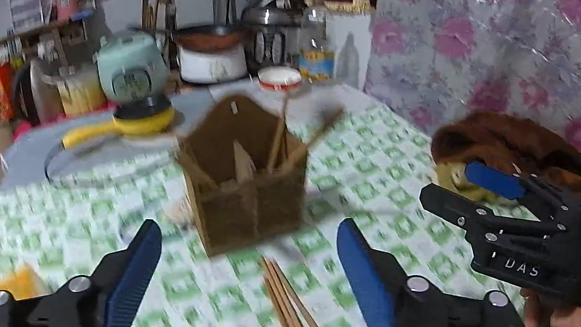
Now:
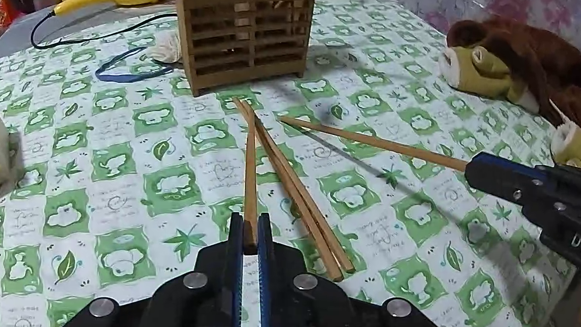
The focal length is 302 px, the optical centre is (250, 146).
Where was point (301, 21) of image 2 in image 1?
[296, 193]
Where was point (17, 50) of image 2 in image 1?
[33, 182]
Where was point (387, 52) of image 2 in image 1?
[374, 184]
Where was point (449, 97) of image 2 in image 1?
[430, 223]
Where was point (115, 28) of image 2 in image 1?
[126, 171]
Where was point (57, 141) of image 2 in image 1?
hidden
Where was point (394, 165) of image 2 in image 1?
hidden
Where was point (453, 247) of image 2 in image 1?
out of view
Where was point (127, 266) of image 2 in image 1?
out of view
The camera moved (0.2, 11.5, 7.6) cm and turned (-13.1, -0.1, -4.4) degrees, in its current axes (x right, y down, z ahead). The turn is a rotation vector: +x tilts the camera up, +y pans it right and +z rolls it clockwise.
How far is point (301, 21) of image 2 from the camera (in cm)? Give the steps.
Match in image 1: (296, 193)
Lens distortion: too large to triangulate
Estimated depth ≈ 31.6 cm
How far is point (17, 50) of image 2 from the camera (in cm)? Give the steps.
Match in image 1: (33, 182)
Lens distortion: too large to triangulate
Estimated depth ≈ 44.3 cm
